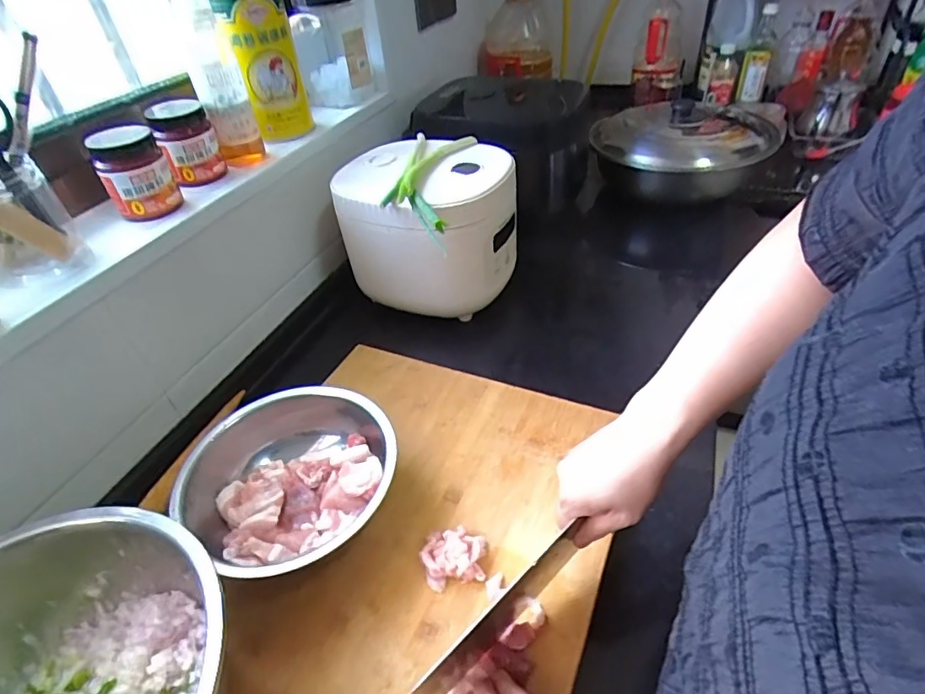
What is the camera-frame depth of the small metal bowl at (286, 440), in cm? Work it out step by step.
Edge pixels: (209, 555), (381, 407)
True size parallel to the image plane ~ 22.5 cm
Size in the image = sqrt((381 - 209)**2 + (555 - 407)**2) = 227 px
Focal length ~ 510 px
Distance = focal length * true size / size in the image = 510 * 22.5 / 227 = 50.6 cm
